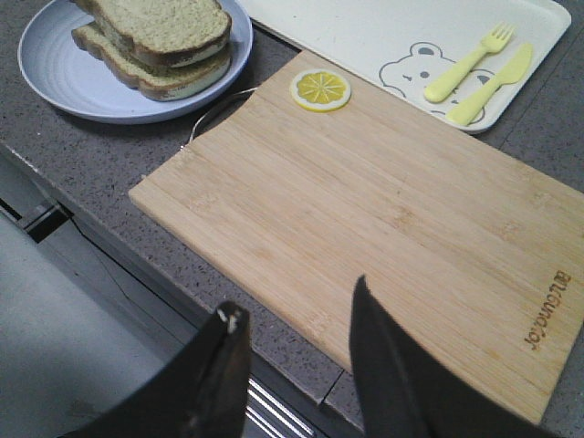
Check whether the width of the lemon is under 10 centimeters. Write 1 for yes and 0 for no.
1
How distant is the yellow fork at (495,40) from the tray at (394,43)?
About 11.0 centimeters apart.
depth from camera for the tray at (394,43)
Close to 49.9 centimeters.
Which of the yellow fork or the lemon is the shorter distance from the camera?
That would be the lemon.
